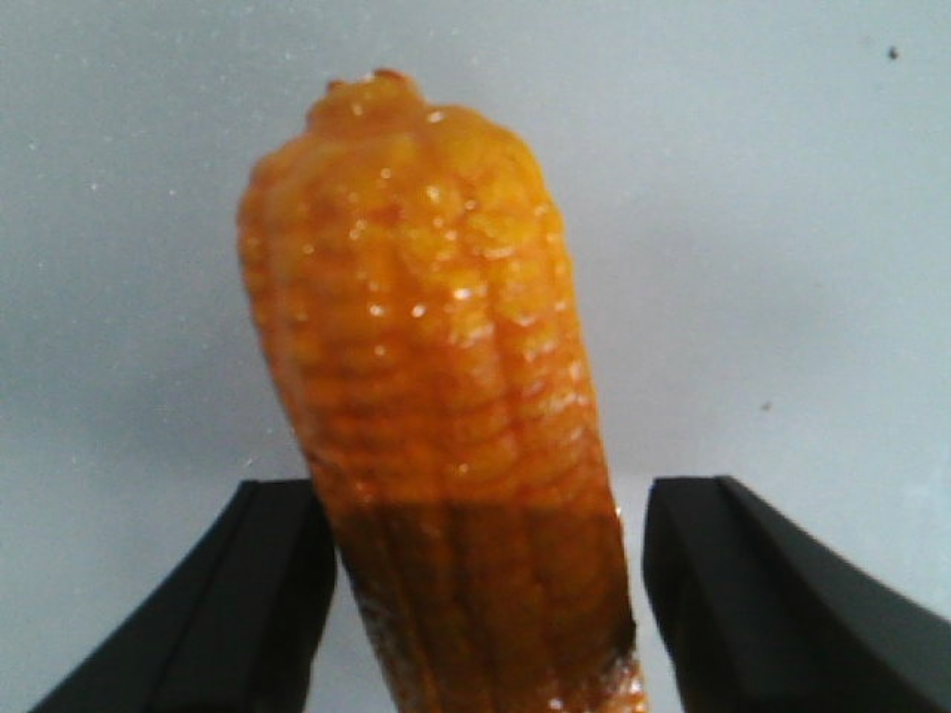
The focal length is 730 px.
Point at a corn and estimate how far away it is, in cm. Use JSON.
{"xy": [401, 244], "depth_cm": 8.0}
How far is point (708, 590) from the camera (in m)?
0.085
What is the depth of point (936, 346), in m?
0.136
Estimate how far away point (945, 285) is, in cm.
13.4
